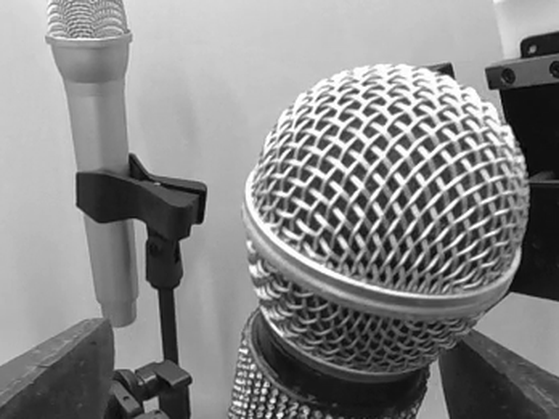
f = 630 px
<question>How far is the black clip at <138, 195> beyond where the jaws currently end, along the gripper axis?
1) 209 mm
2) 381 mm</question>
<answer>1) 209 mm</answer>
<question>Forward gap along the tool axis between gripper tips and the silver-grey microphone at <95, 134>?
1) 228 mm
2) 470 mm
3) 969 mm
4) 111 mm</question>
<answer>1) 228 mm</answer>
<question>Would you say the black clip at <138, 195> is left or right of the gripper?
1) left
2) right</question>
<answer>1) left</answer>
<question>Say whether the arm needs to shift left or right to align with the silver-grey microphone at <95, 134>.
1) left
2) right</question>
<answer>1) left</answer>
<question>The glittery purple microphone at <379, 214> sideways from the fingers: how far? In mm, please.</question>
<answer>Right by 17 mm.</answer>
